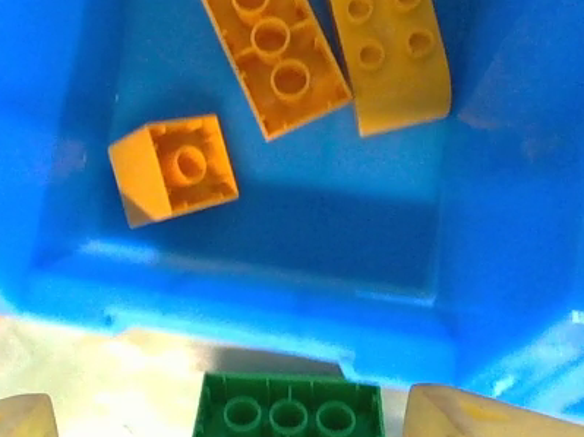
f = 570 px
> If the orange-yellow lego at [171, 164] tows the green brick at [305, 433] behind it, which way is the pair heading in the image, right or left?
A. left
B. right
A
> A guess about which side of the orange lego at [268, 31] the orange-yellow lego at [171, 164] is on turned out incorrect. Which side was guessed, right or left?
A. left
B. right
B
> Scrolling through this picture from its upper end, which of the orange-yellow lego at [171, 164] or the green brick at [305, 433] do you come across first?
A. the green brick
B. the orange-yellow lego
B
